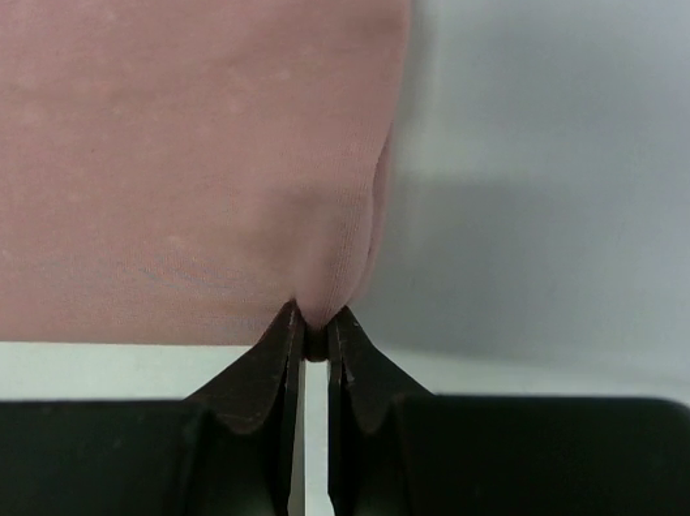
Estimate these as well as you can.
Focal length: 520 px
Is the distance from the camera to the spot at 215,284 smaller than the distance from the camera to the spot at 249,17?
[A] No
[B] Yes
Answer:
[A] No
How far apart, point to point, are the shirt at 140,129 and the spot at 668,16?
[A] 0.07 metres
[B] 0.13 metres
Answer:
[B] 0.13 metres
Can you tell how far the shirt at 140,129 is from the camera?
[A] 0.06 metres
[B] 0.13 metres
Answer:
[B] 0.13 metres
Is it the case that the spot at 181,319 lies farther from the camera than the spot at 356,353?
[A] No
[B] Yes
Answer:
[B] Yes
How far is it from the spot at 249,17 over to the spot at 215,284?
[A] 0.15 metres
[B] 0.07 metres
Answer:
[B] 0.07 metres
